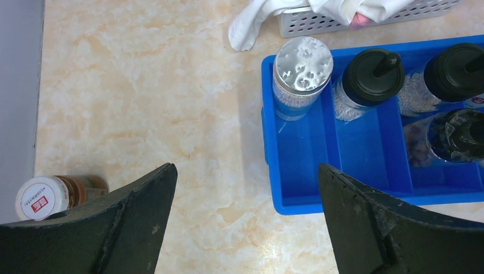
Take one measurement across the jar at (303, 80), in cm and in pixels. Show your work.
Actual size ~ 5.6 cm
Opposite edges: (274, 61), (320, 92)
Size in the image = sqrt((320 - 274)**2 + (92 - 61)**2) = 55 px
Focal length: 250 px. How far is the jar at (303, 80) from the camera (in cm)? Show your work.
Depth = focal length * actual size / size in the image = 250 * 5.6 / 55 = 25.5 cm
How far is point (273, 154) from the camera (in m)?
0.30
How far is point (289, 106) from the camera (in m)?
0.30
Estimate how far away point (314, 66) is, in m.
0.24
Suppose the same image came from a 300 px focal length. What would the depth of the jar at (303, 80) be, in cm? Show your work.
Depth = focal length * actual size / size in the image = 300 * 5.6 / 55 = 30.5 cm
